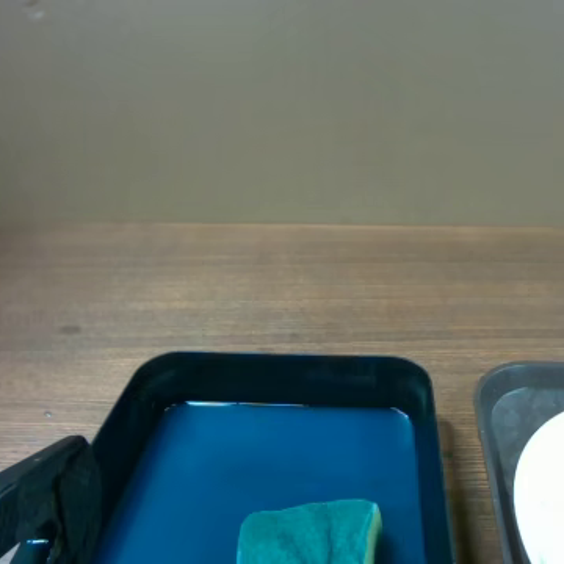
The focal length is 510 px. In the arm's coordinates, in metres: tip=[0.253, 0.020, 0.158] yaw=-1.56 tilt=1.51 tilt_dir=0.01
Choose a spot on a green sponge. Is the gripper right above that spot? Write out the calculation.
Green sponge: pixel (323, 533)
Spot straight below the gripper: below the picture
Error right in the picture ≈ -0.013 m
Error up in the picture ≈ 0.078 m
Picture right, in the arm's axes = (cos(yaw), sin(yaw)) = (cos(-1.56), sin(-1.56)) = (0.011, -1.000)
Picture up, in the arm's axes = (-sin(yaw), cos(yaw)) = (1.000, 0.011)
Move = error right × picture right + error up × picture up = -0.013 × (0.011, -1.000) + 0.078 × (1.000, 0.011) = (0.078, 0.014) m
Target = tip + move = (0.253, 0.020) + (0.078, 0.014) = (0.331, 0.034) m
Distance to move = √(0.078² + 0.014²) = 0.079 m
Lined up (within 0.02 m)? 0.079 ≥ 0.02, so no
